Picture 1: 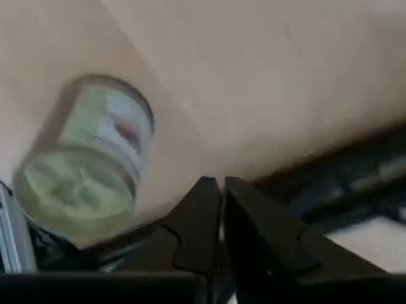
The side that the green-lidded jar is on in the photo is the left.
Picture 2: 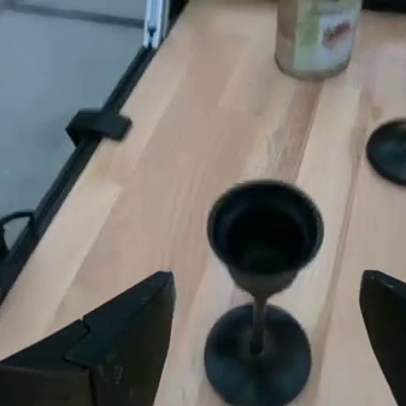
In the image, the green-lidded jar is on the right.
